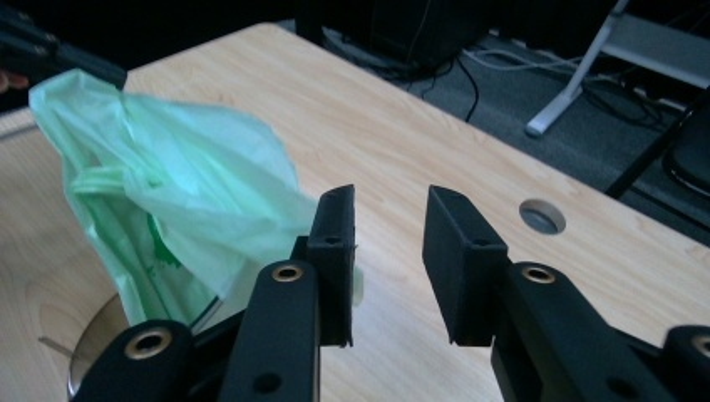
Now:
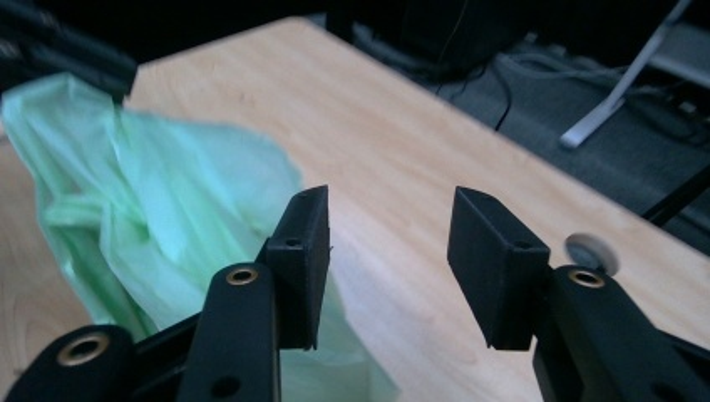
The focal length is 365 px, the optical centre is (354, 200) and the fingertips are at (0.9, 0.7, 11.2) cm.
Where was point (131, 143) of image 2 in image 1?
[138, 123]
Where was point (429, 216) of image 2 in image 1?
[400, 193]
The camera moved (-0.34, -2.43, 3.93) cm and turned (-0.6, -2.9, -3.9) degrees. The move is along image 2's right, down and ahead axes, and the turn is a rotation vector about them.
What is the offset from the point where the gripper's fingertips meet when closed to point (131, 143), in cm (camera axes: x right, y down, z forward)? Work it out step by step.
Match in image 1: (138, 123)
Lens distortion: small
With the camera's turn undone = (138, 123) rotated by (0.6, 2.9, 3.9) degrees = (167, 108)
Disparity in x = 167 − 131 = 36 px
Pixels from centre = 167 − 354 = -187 px
Depth = (focal length × move right − pixels from centre × move ahead) ÷ disparity = (365 × (-0.34) − (-187) × 3.93) ÷ 36 = (-124.1 − (-734.91)) ÷ 36 = 610.81 ÷ 36 = 17.0 cm
Right of the camera = (x − centre x) × depth ÷ focal length = (131 − 354) × 17.0 ÷ 365 = -10.4 cm
Down from the camera = (y − centre y) × depth ÷ focal length = (143 − 200) × 17.0 ÷ 365 = -2.7 cm
From the fingertips = (right, down, depth) − fingertips = (-10.4, -2.7, 17.0) − (0.9, 0.7, 11.2) = (-11.3, -3.4, 5.8) cm
Would the fingertips close on that exact spot? no
